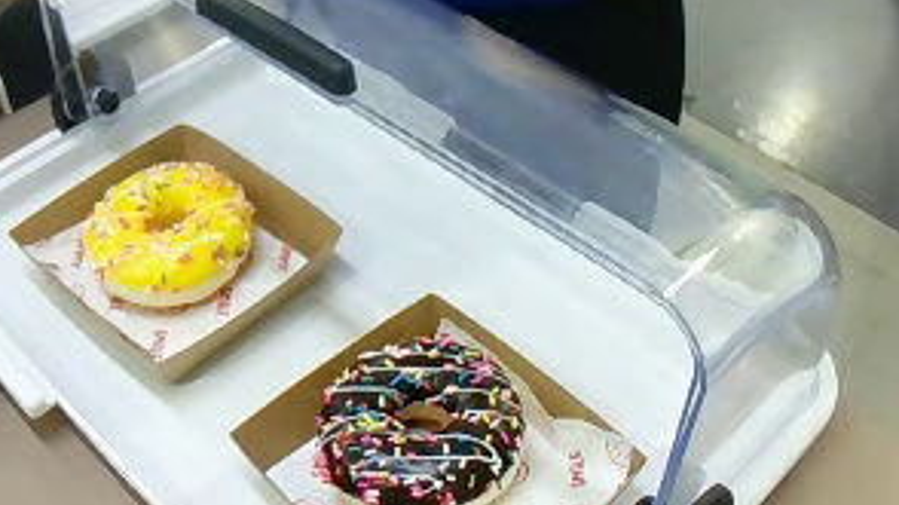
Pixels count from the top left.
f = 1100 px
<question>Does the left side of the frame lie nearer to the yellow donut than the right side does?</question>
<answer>yes</answer>
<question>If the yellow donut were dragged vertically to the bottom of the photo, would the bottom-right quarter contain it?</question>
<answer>no</answer>
